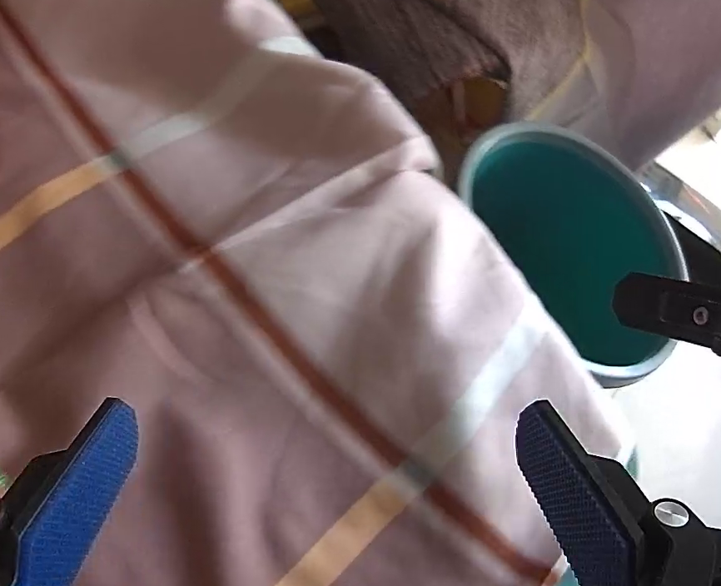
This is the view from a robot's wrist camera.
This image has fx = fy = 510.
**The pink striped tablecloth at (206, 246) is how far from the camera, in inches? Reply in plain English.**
It's 7.9 inches away.

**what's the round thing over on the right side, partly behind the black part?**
It's an open container, like a cup or bucket, teal inside with a grey rim.

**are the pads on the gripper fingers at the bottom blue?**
yes, both are blue

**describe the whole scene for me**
A rumpled pinkish cloth with brown, orange and pale stripes fills most of the view, with an open teal container beside it on the right. Darker fabric is bunched up at the top and there's a bright white surface at the right edge. Two blue-padded gripper fingers reach in from the bottom corners, and another black part comes in from the right.

